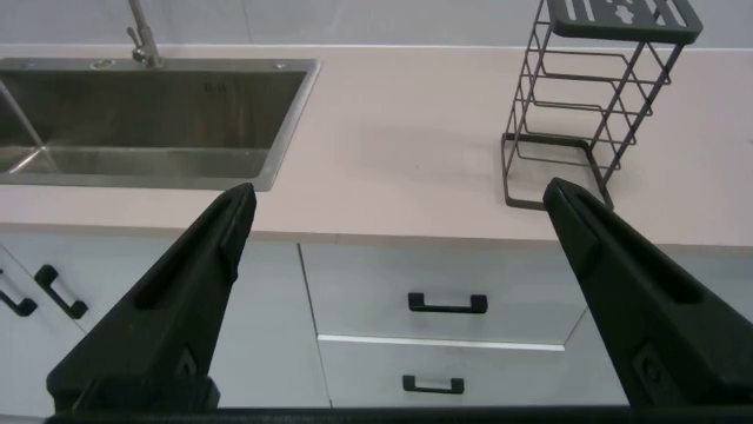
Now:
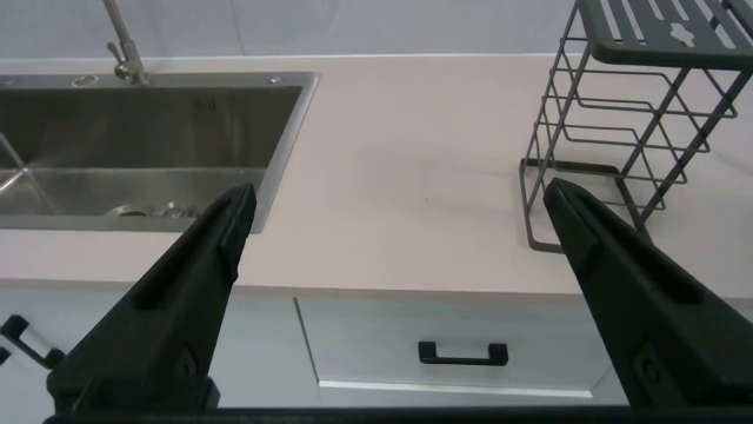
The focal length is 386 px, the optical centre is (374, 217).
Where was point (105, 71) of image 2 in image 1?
[120, 56]
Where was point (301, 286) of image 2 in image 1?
[305, 232]
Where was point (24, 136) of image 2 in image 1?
[42, 115]
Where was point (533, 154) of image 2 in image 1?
[511, 129]
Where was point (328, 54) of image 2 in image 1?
[329, 45]
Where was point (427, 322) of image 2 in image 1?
[417, 272]
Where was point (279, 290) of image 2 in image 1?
[285, 235]
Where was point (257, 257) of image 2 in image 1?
[267, 207]
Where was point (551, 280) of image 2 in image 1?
[526, 230]
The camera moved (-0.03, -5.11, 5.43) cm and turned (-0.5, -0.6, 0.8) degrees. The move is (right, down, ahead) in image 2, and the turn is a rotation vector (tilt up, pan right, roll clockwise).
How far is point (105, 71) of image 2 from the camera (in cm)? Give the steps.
Match in image 1: (120, 56)
Lens distortion: small
With the camera's turn undone = (120, 56) rotated by (0.5, 0.6, -0.8) degrees = (123, 57)
Disparity in x = 123 − 105 = 18 px
Pixels from centre = 123 − 374 = -251 px
Depth = (focal length × move right − pixels from centre × move ahead) ÷ disparity = (386 × (-0.03) − (-251) × 5.43) ÷ 18 = (-11.58 − (-1362.93)) ÷ 18 = 1351.35 ÷ 18 = 75.1 cm
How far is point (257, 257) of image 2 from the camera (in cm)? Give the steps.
Match in image 1: (267, 207)
Lens distortion: small
With the camera's turn undone = (267, 207) rotated by (0.5, 0.6, -0.8) degrees = (271, 205)
Disparity in y = 205 − 257 = -52 px
Pixels from centre = 205 − 217 = -12 px
Depth = (focal length × move down − pixels from centre × move ahead) ÷ disparity = (386 × (-5.11) − (-12) × 5.43) ÷ (-52) = (-1972.46 − (-65.16)) ÷ (-52) = -1907.3 ÷ (-52) = 36.7 cm
